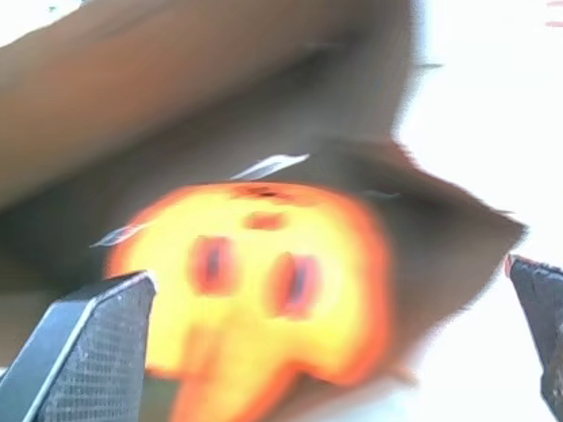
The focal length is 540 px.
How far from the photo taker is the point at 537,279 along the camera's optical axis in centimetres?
9.4

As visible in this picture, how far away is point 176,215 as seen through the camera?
7.90 inches

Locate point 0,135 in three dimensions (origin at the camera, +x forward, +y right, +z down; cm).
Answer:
(16.2, -8.4, -2.3)

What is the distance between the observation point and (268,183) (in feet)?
0.72

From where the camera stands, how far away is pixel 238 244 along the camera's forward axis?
186 millimetres

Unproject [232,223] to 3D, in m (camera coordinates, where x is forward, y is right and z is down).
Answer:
(0.192, -0.018, 0.005)

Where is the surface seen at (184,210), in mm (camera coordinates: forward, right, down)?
(202, -36, 0)

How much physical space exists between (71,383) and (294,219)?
0.13 meters

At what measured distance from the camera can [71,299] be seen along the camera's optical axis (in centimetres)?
8.3

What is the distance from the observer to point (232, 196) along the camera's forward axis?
0.20 m

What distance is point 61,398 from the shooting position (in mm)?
66

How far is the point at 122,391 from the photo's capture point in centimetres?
8.5

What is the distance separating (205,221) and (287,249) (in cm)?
3.4

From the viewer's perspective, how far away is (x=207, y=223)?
0.636ft
